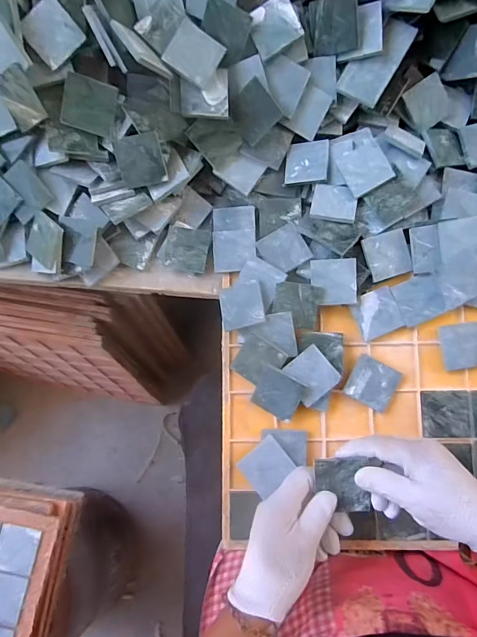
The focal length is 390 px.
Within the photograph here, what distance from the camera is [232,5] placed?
1.403ft

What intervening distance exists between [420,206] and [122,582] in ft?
2.95

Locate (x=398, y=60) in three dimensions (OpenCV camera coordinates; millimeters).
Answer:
(171, -271, 419)

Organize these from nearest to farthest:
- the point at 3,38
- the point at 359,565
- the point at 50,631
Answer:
1. the point at 359,565
2. the point at 3,38
3. the point at 50,631

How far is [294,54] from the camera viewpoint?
0.44 m

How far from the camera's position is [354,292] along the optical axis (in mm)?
414

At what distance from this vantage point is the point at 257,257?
446 mm

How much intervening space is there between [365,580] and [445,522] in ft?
0.41

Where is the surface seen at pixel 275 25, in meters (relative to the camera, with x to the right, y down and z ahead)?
(0.042, -0.300, 0.425)

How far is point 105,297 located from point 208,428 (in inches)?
11.50

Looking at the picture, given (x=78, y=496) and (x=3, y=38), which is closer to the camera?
(x=3, y=38)

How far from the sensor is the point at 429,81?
448mm

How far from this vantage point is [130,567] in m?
0.82

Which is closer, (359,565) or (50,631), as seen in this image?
(359,565)

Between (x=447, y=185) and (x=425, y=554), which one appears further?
(x=447, y=185)

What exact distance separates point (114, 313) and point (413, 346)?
0.45 metres

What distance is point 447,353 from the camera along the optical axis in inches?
15.74

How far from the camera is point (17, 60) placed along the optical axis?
42.1 centimetres

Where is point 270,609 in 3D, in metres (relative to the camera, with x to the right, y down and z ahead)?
(0.025, 0.222, 0.279)

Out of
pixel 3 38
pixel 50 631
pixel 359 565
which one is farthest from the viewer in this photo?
pixel 50 631

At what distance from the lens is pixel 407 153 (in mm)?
427

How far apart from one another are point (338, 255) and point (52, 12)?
0.37 m

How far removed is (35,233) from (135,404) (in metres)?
0.56
